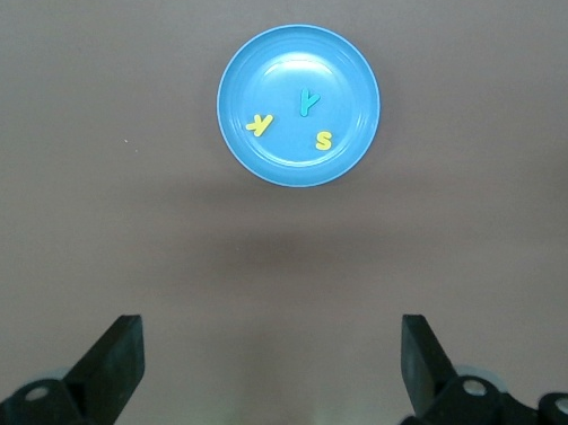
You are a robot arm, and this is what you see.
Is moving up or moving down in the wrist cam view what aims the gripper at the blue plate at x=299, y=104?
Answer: Up.
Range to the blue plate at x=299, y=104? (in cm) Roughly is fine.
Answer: 55 cm.
